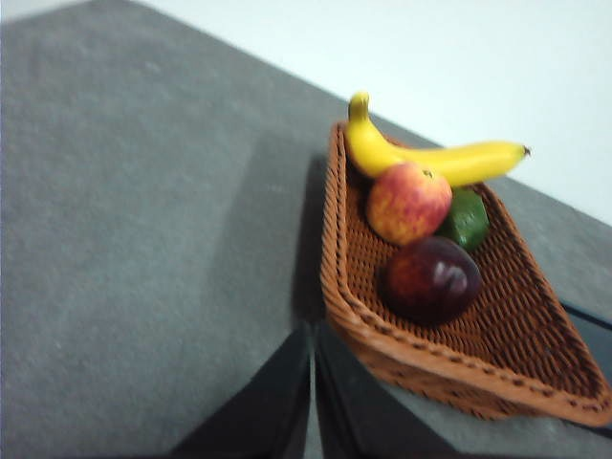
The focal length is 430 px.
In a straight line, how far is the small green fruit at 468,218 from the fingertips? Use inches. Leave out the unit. 12.0
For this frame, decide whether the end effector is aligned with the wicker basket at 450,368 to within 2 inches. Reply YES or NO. NO
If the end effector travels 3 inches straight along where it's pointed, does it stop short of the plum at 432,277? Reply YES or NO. YES
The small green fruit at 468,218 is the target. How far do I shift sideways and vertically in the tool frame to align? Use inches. right by 5.4 and down by 2.2
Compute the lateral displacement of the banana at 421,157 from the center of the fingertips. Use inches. right by 4.1
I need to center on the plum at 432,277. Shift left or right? right
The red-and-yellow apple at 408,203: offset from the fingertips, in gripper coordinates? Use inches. right by 3.1, down by 1.3 and forward by 9.4
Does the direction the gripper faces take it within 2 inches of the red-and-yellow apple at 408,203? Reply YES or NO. NO
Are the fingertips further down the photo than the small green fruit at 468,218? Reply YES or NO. YES
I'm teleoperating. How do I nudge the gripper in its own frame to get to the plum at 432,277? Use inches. right by 3.0, down by 2.3 and forward by 5.9
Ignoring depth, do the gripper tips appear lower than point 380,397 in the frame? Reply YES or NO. NO
